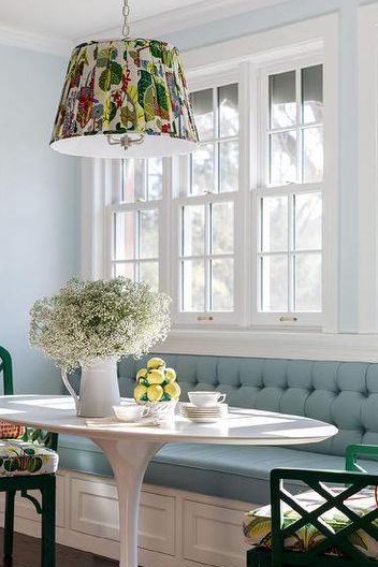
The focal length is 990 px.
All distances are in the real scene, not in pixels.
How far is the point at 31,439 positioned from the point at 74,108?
5.67 feet

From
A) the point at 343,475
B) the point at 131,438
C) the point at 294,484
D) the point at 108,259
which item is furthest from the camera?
the point at 108,259

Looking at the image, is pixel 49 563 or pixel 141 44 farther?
pixel 49 563

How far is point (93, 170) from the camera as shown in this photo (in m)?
5.79

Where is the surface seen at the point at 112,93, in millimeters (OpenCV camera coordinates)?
(-232, -571, 2999)

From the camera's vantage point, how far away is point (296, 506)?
2504 mm

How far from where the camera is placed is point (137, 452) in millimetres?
3307

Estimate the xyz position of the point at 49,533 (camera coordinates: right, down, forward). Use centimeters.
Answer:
(-55, 98, 389)

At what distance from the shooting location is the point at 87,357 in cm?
329

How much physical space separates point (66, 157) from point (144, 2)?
1.11 m

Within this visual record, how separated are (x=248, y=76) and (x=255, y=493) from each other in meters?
2.22

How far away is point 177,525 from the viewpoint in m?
4.07

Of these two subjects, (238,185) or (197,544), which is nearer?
(197,544)

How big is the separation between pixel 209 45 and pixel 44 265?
5.12 ft

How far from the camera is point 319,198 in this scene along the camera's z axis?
4740mm

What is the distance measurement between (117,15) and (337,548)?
3.62 metres

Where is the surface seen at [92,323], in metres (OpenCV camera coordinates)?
(-0.32, 0.13, 3.27)

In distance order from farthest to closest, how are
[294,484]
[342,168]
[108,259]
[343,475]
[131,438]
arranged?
[108,259]
[342,168]
[294,484]
[131,438]
[343,475]

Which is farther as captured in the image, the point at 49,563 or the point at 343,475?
the point at 49,563

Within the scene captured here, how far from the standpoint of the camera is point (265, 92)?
498 cm

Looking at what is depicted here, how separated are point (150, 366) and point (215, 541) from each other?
3.44ft

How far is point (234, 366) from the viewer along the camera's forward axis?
477 cm

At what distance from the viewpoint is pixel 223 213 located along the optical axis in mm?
5183
